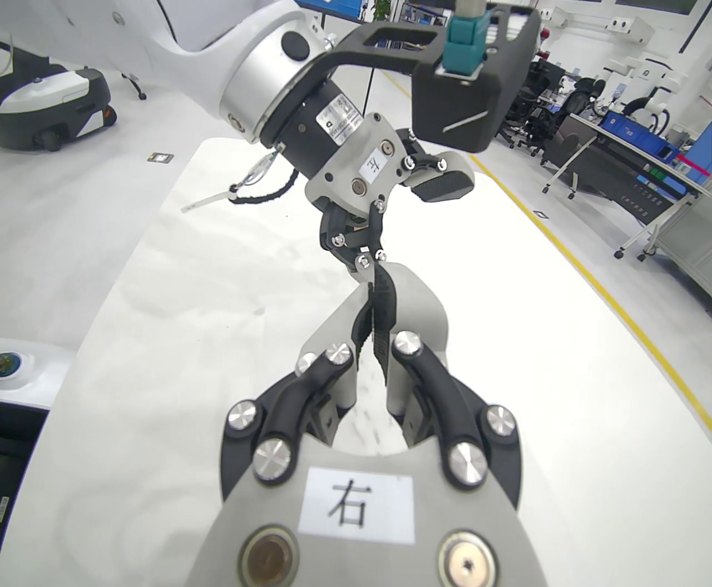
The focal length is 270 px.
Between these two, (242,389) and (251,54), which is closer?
(251,54)

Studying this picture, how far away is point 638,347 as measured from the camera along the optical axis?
0.30 metres

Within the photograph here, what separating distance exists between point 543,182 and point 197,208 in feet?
12.28

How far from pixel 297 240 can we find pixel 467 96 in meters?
0.26

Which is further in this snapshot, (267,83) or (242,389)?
(242,389)

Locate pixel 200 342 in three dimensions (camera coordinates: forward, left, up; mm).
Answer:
(216, 130, -52)

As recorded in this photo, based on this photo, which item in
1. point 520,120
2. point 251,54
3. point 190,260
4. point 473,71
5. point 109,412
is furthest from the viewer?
point 520,120

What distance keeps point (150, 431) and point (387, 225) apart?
0.34 metres

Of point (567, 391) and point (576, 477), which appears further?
point (567, 391)

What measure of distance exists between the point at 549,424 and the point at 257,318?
0.898ft

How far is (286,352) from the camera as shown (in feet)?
0.73

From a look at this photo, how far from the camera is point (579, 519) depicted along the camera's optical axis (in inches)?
6.59

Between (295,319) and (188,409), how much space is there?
106 mm

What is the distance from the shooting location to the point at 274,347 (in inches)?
8.80

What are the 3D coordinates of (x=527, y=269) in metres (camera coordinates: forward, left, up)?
(0.371, -0.246, 0.016)

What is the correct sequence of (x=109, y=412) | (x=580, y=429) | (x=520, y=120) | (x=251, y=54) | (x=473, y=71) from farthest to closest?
1. (x=520, y=120)
2. (x=580, y=429)
3. (x=109, y=412)
4. (x=251, y=54)
5. (x=473, y=71)

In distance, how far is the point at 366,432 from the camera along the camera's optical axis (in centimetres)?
18.8

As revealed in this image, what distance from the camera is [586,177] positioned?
8.327 feet

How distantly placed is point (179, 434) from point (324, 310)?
148mm

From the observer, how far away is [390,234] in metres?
0.37

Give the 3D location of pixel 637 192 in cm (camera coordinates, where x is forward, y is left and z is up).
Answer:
(208.6, -242.3, 75.4)

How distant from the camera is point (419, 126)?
0.13m

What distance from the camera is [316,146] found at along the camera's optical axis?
170 millimetres
